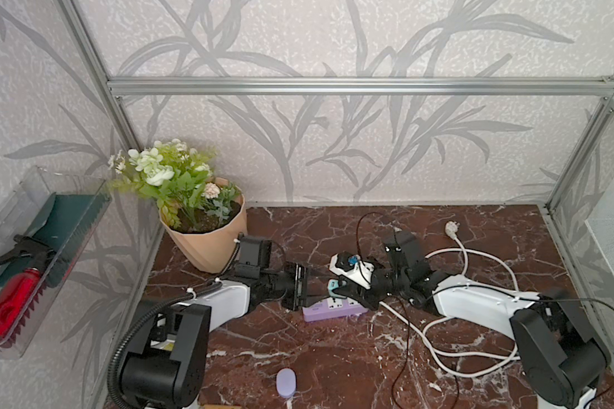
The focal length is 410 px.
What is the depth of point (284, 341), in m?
0.95
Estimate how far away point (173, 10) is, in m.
0.85
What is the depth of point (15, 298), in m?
0.61
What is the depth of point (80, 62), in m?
0.89
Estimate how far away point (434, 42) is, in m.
0.91
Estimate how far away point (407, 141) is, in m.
1.11
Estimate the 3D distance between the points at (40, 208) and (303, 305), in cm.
53.4
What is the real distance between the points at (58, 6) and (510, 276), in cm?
115.5
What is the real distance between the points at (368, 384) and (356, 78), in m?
0.70
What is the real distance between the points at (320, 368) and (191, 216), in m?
0.46
